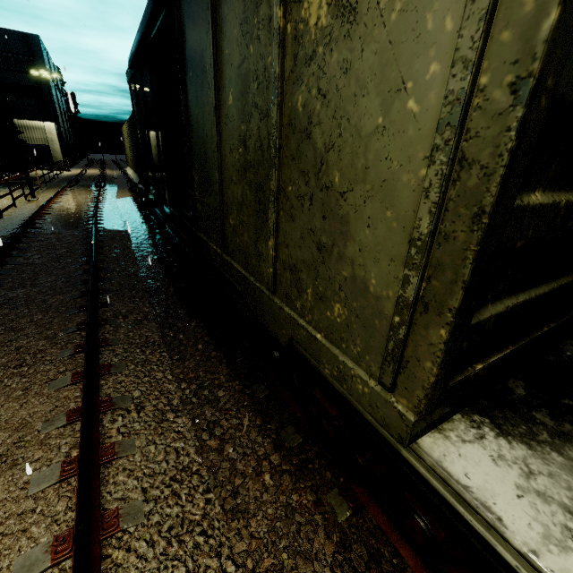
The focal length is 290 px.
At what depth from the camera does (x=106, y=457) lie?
9.19 feet

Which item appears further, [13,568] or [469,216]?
[13,568]

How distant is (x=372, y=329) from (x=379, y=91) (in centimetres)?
118

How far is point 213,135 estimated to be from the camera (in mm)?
3273

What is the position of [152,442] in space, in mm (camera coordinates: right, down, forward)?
(-1441, 1682, 3084)

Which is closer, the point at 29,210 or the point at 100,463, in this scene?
the point at 100,463

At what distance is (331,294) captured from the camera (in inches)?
73.9

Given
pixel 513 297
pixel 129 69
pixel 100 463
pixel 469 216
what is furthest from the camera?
pixel 129 69

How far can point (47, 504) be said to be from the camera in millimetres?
2469

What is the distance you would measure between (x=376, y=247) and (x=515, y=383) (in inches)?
61.1

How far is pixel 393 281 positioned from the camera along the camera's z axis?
143 cm

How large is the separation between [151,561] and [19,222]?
1386 cm

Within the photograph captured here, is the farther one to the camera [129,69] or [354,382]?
[129,69]

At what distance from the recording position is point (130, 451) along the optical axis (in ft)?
9.63

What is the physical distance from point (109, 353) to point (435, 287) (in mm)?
4624

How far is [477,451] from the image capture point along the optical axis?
1525 millimetres

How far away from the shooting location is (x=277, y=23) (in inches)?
71.4

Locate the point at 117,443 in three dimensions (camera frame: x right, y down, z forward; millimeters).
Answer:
(-1752, 1631, 2975)

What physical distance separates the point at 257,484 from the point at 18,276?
7470mm

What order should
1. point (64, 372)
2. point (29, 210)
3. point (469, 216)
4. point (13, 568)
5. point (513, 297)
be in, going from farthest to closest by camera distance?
point (29, 210)
point (64, 372)
point (13, 568)
point (513, 297)
point (469, 216)

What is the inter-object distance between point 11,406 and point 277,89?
4.44 m

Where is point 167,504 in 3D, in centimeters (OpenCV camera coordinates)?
(-106, 195, 256)

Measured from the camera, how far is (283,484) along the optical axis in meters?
2.72
